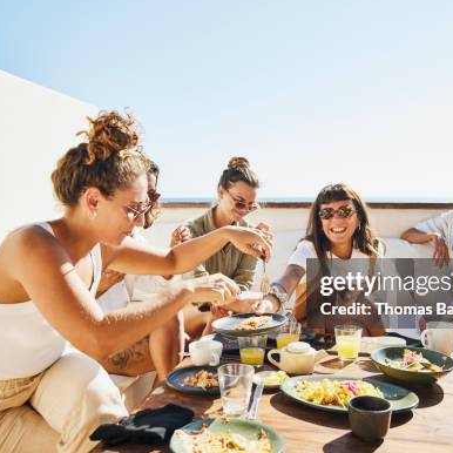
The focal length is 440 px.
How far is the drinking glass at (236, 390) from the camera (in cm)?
109.2
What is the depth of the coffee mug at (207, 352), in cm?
152.8
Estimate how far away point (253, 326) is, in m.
1.85
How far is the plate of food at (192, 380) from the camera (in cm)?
135.4
